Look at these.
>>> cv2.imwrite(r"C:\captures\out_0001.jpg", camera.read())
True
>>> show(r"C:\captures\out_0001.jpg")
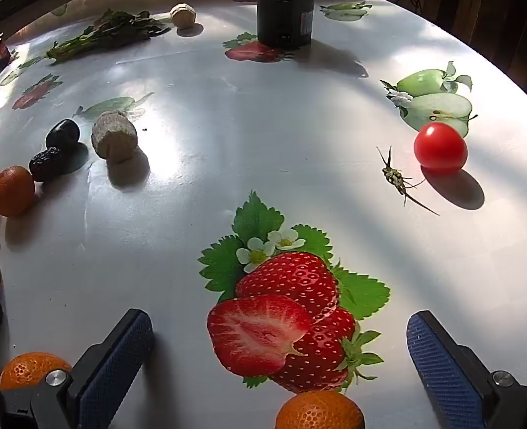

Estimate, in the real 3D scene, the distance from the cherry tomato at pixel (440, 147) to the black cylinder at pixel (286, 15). The straight-line distance between the cherry tomato at pixel (440, 147) and the black cylinder at pixel (286, 15) is 19.8 centimetres.
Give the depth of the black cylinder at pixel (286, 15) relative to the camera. The range from the camera to the black cylinder at pixel (286, 15) is 24.5 centimetres.
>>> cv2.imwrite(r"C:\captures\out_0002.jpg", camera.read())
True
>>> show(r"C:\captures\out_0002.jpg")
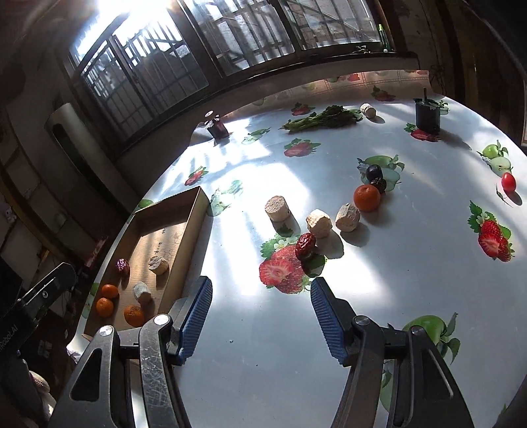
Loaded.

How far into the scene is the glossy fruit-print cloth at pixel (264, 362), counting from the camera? The depth of the glossy fruit-print cloth at pixel (264, 362) is 15.3 centimetres.
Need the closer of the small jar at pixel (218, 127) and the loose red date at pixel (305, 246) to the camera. Of the small jar at pixel (218, 127) and the loose red date at pixel (305, 246), nearest the camera position is the loose red date.
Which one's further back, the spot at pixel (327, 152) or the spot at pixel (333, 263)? Of the spot at pixel (327, 152) and the spot at pixel (333, 263), the more remote from the camera is the spot at pixel (327, 152).
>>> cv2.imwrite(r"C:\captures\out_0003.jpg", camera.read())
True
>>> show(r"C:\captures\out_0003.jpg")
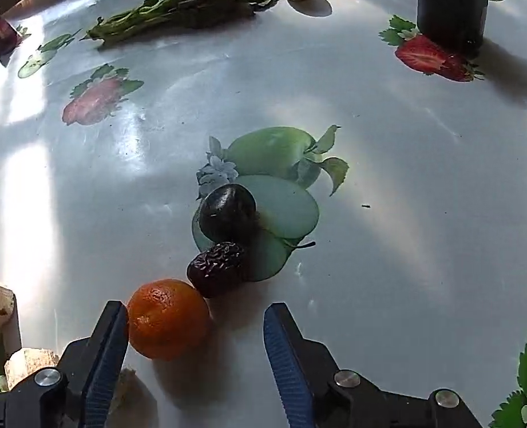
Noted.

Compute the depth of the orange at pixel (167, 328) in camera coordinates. The estimated depth of the orange at pixel (167, 328) from the camera is 11.6 centimetres.
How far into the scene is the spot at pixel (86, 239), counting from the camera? The camera sees the spot at pixel (86, 239) at a depth of 17.3 centimetres.
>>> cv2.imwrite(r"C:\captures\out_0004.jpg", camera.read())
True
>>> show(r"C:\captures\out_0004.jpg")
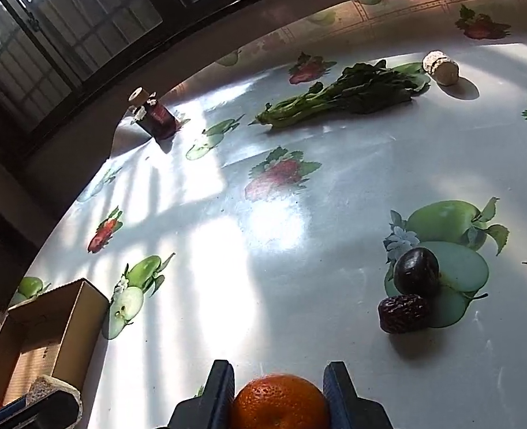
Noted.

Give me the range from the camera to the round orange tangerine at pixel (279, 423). The camera is separated from the round orange tangerine at pixel (279, 423) by 8.8 centimetres.
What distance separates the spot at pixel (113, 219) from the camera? The distance between the lens and the spot at pixel (113, 219) is 46.2 centimetres.
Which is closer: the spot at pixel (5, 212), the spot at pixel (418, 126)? The spot at pixel (5, 212) and the spot at pixel (418, 126) differ in depth, and the closer of them is the spot at pixel (418, 126).
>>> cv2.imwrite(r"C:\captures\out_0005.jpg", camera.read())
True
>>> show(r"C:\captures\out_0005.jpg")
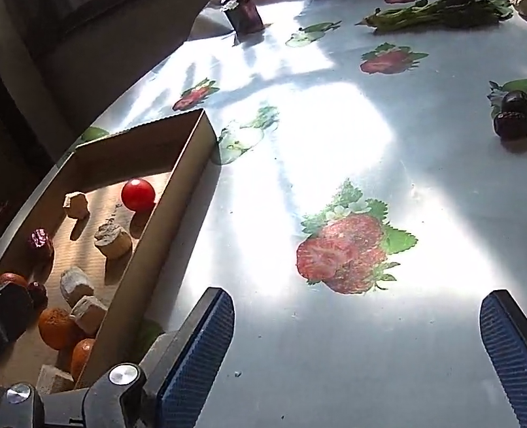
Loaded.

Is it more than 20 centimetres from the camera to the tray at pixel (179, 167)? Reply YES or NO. YES
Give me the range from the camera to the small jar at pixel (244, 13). The z-distance from the camera to the small jar at pixel (244, 13) is 66.5 centimetres.
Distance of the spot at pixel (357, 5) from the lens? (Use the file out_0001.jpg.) The spot at pixel (357, 5) sits 35.9 centimetres from the camera.
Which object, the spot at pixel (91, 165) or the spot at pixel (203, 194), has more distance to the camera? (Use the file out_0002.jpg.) Of the spot at pixel (91, 165) and the spot at pixel (203, 194), the one sitting further away is the spot at pixel (91, 165).
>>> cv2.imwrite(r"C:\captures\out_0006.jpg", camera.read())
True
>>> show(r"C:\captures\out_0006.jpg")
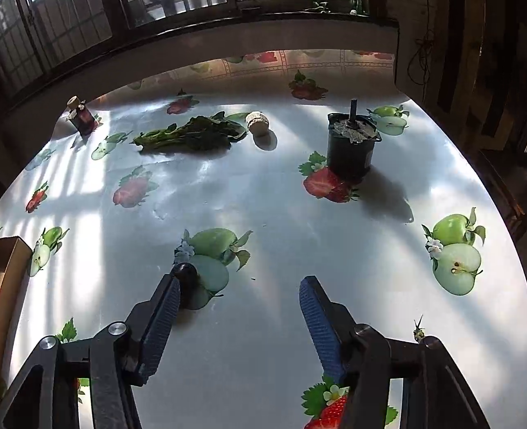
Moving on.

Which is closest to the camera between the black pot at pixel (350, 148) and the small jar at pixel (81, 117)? Of the black pot at pixel (350, 148) and the small jar at pixel (81, 117), the camera is closer to the black pot.
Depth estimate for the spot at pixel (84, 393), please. Measured from the camera, the spot at pixel (84, 393) is 14.5 centimetres away.
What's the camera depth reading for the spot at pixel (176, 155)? The spot at pixel (176, 155) has a depth from the camera of 35.8 centimetres.
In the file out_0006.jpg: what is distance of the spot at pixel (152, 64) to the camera The camera sees the spot at pixel (152, 64) at a depth of 98.8 centimetres.
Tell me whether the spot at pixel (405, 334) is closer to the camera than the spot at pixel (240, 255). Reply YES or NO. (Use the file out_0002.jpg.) YES
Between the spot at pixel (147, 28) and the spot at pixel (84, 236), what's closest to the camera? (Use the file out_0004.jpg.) Between the spot at pixel (147, 28) and the spot at pixel (84, 236), the one that comes first in depth is the spot at pixel (84, 236).
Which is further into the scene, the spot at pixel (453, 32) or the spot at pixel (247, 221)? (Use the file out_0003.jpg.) Of the spot at pixel (453, 32) and the spot at pixel (247, 221), the one with the larger depth is the spot at pixel (453, 32).
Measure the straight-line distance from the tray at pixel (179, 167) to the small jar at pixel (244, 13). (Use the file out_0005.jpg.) The distance separating the tray at pixel (179, 167) and the small jar at pixel (244, 13) is roughly 46.7 centimetres.
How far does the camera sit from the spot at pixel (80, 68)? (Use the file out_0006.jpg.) The distance from the camera to the spot at pixel (80, 68) is 92.9 centimetres.
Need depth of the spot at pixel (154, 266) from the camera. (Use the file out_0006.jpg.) Seen from the camera, the spot at pixel (154, 266) lies at a depth of 23.6 centimetres.
